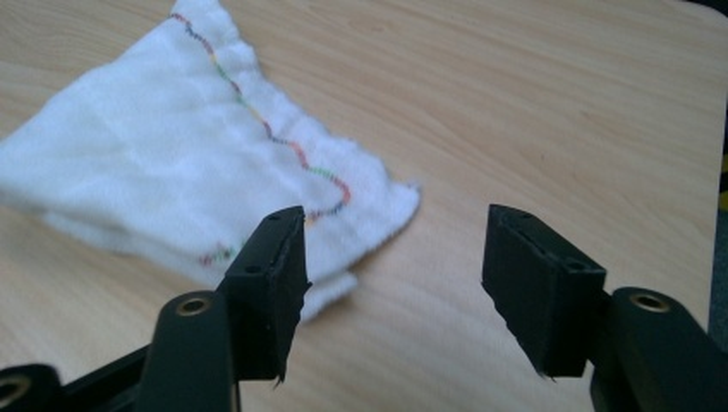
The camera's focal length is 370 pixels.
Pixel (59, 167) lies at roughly 17.5 centimetres from the camera.
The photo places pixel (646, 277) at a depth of 17.9 centimetres.
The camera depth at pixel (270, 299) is 7.0 centimetres.
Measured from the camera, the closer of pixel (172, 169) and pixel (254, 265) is pixel (254, 265).
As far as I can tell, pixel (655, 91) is 25.5 centimetres from the camera.
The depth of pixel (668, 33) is 29.6 centimetres.
